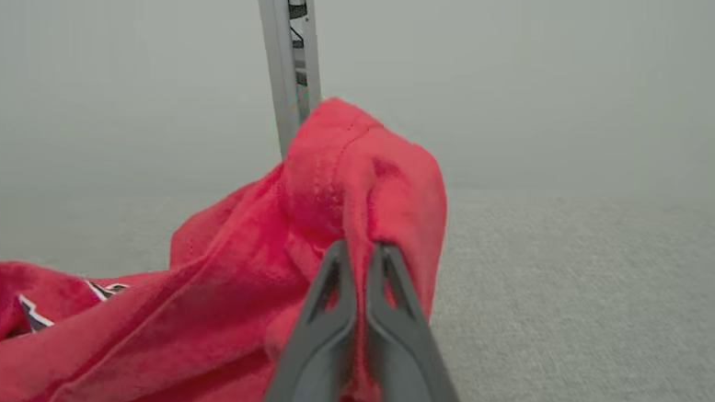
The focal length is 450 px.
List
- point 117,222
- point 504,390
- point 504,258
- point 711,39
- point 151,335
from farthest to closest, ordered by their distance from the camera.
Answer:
point 711,39, point 117,222, point 504,258, point 504,390, point 151,335

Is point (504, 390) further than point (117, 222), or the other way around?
point (117, 222)

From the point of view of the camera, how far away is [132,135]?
0.636 m

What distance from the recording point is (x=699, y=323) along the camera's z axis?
262 millimetres

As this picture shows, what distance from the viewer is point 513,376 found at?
229mm

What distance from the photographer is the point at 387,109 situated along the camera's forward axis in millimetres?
619

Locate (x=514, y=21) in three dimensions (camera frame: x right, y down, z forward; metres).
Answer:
(0.197, -0.225, 0.558)

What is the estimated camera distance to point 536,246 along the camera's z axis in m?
0.325

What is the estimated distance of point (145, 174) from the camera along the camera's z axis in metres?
0.666

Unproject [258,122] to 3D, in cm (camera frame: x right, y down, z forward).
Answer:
(-14.0, -11.0, 63.1)

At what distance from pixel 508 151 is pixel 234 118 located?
0.389m

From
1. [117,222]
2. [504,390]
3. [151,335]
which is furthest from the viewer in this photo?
[117,222]

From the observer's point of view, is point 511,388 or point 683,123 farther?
point 683,123

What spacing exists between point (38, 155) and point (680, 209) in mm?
789

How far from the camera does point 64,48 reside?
57.7 centimetres

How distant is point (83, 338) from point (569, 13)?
605mm

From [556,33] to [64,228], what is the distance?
0.577 metres

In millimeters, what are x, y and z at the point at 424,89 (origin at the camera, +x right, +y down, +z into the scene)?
(90, -150, 603)

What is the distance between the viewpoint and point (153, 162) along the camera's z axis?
657 millimetres

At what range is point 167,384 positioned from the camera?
0.480 feet

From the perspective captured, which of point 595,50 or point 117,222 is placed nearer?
point 117,222

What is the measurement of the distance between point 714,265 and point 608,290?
0.092 metres
